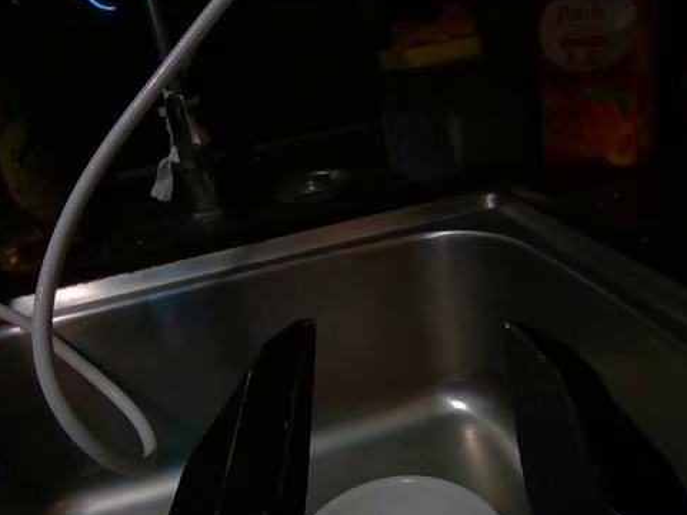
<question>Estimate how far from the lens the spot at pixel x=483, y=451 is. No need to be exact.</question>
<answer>The depth is 49 cm.</answer>
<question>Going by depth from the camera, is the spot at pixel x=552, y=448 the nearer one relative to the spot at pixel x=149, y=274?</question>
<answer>yes</answer>
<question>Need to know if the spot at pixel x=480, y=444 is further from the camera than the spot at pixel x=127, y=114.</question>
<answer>yes</answer>
